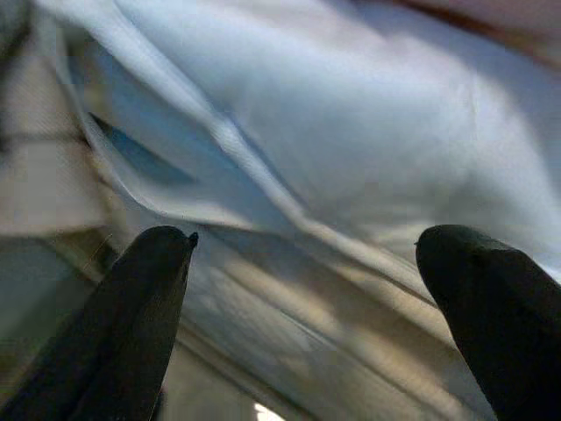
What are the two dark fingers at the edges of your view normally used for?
Gripping and picking things up
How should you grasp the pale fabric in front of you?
Pinch a fold gently, without yanking
depth of the spot at x=244, y=121
[inches]
4.4
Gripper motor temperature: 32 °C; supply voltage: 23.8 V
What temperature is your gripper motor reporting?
My gripper motor is reporting 32 °C.
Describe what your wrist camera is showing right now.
The view is a blurry close-up of rumpled fabric, pale blue in the upper part and beige or tan lower down. A light-coloured raised edge or strip runs diagonally across it. Two dark gripper fingers reach in from the lower left and lower right.
